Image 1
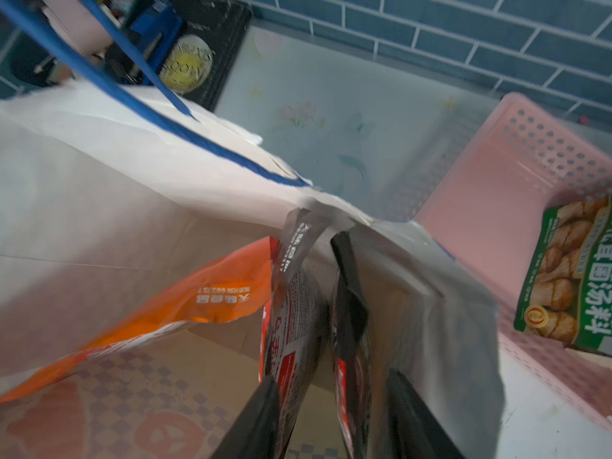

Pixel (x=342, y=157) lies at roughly 422 mm from the camera.
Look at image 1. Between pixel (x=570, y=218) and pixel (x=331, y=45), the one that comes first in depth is pixel (x=570, y=218).
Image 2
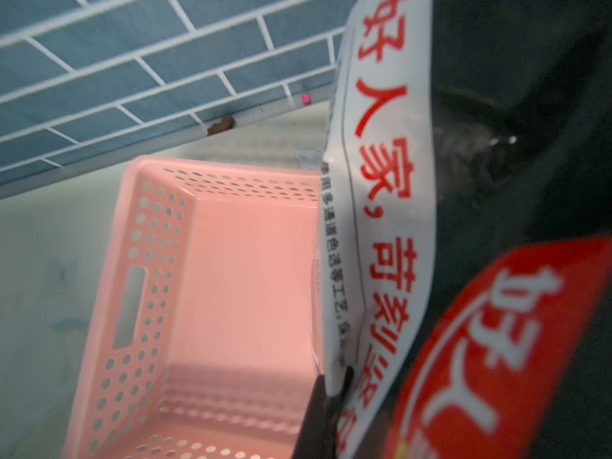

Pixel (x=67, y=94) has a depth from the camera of 297 mm.
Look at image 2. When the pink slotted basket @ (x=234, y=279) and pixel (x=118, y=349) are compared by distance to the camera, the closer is pixel (x=118, y=349).
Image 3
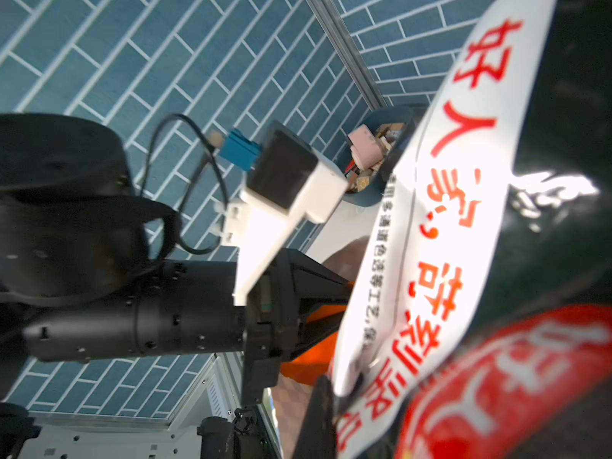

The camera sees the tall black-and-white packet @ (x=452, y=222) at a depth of 62 mm.
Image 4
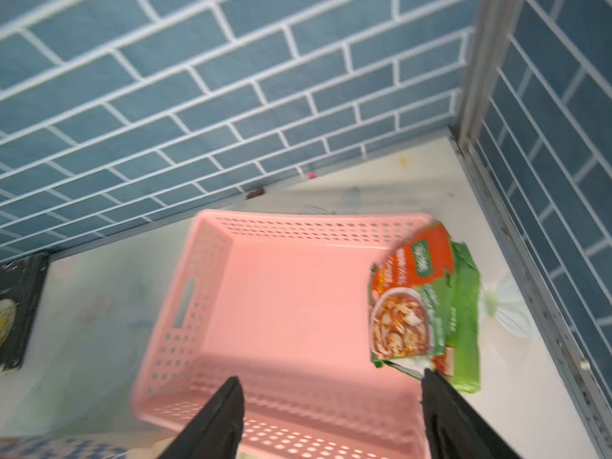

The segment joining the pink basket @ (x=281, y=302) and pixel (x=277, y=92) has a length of 284 mm.
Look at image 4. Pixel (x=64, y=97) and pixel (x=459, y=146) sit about 579 mm from each other.
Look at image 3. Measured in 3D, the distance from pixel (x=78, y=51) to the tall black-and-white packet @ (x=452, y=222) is 598 mm.
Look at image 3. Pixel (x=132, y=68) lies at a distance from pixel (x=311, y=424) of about 587 mm.
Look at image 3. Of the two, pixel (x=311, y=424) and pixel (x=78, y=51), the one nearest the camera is pixel (x=311, y=424).
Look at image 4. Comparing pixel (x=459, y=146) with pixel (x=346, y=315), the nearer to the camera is pixel (x=346, y=315).
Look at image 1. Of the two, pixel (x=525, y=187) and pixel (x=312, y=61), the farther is pixel (x=312, y=61).
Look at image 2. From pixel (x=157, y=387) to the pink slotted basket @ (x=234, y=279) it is 130 mm.
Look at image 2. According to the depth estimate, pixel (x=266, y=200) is 295 mm from the camera.
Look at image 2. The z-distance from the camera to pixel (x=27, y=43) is 244 mm.
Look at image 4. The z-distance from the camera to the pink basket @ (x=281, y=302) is 396 mm.
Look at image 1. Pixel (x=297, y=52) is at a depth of 478 mm.
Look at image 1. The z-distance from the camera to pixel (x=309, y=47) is 479 mm.
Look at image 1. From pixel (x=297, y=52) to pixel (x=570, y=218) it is 495 mm.
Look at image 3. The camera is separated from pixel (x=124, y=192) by 122 mm.
